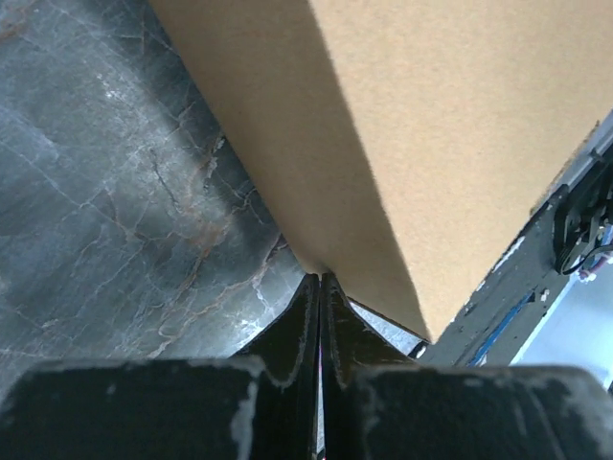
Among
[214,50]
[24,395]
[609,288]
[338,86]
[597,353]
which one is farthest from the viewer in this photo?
[597,353]

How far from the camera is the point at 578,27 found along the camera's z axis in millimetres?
128

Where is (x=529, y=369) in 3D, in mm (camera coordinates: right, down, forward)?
(18, 11, 32)

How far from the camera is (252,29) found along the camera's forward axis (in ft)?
0.275

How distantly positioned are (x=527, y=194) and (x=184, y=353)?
0.125 meters

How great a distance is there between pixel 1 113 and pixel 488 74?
0.115m

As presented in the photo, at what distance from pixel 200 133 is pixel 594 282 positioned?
0.510m

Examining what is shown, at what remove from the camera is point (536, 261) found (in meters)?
0.326

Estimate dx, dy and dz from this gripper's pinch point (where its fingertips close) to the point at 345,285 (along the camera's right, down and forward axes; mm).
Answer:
(8, -1, -13)

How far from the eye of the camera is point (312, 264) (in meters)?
0.145

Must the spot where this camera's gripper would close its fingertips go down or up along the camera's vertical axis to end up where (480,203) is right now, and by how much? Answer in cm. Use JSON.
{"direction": "up", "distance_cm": 2.7}

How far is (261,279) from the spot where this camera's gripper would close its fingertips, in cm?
2.2

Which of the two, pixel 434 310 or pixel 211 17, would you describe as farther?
pixel 434 310

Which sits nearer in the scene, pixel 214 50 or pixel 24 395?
pixel 24 395

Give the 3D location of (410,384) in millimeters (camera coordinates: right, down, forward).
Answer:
(8, 12, 32)

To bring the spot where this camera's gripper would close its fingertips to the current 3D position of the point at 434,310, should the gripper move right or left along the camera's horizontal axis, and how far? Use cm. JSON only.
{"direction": "right", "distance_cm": 3.1}

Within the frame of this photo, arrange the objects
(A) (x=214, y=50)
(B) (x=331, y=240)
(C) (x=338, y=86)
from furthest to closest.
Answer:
(B) (x=331, y=240) > (A) (x=214, y=50) > (C) (x=338, y=86)

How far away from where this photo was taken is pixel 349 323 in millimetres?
97

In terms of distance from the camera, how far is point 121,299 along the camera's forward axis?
0.400 ft

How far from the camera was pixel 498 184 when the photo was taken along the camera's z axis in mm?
119

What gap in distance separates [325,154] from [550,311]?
14.79 inches

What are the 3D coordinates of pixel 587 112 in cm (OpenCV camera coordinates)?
(10.4, -4.3, 14.7)

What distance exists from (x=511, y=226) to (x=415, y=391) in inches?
4.57

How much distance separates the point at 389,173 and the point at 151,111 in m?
0.067

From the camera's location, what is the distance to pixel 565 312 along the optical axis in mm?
419

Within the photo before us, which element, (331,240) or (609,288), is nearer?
(331,240)

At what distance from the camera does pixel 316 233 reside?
12.6 cm
